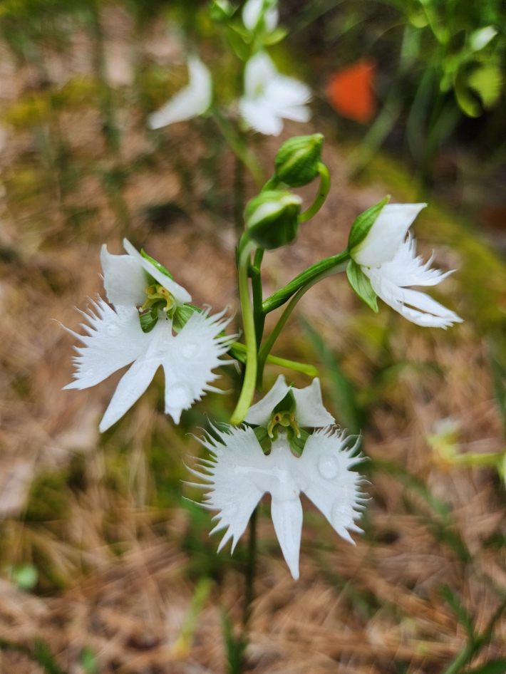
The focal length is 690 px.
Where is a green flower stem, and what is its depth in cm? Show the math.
Location: (249, 332)
Edge pixels: (239, 423), (246, 238)
Size in the image = √((246 − 239)² + (423 − 238)²) = 185 px
Real size ≈ 2.9 cm
Depth = focal length × real size ÷ size in the image = 690 × 2.9 ÷ 185 = 10.8 cm
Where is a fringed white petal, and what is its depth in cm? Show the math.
Location: (282, 484)
Edge pixels: (191, 471), (360, 492)
Size in the image = √((360 − 191)² + (492 − 471)²) = 170 px
Real size ≈ 2.9 cm
Depth = focal length × real size ÷ size in the image = 690 × 2.9 ÷ 170 = 11.8 cm
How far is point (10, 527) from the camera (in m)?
0.180
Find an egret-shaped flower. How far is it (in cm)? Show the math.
Location: (147, 337)
Edge pixels: (103, 246), (179, 420)
Size in the image = √((179 − 103)² + (420 − 246)²) = 190 px
Real size ≈ 3.2 cm
Depth = focal length × real size ÷ size in the image = 690 × 3.2 ÷ 190 = 11.6 cm
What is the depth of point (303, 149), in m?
0.108
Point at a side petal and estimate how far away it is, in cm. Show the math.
Location: (232, 480)
Edge pixels: (232, 551), (234, 427)
Size in the image = √((234 − 232)² + (551 − 427)²) = 124 px
Real size ≈ 2.1 cm
Depth = focal length × real size ÷ size in the image = 690 × 2.1 ÷ 124 = 11.7 cm
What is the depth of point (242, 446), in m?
0.117
